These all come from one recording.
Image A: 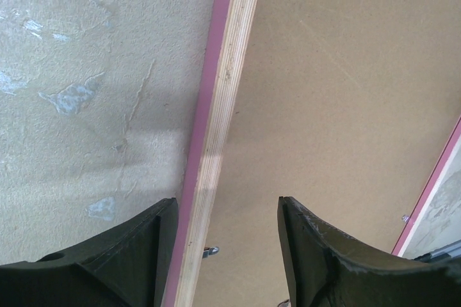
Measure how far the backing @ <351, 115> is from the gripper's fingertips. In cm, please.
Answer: ~14.8 cm
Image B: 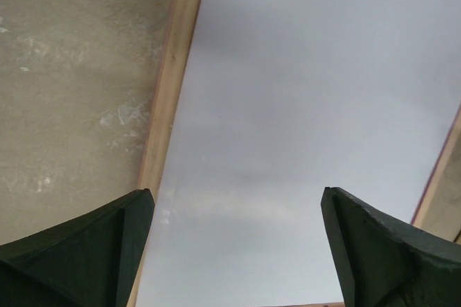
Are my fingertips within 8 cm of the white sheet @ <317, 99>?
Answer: nope
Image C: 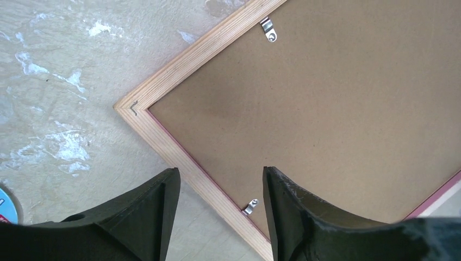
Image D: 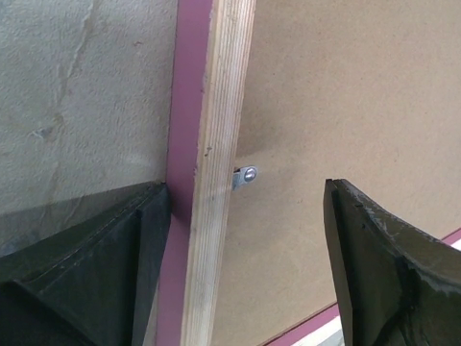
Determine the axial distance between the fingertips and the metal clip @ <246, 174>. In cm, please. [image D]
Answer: ~1.6 cm
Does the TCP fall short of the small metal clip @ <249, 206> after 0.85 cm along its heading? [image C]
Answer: yep
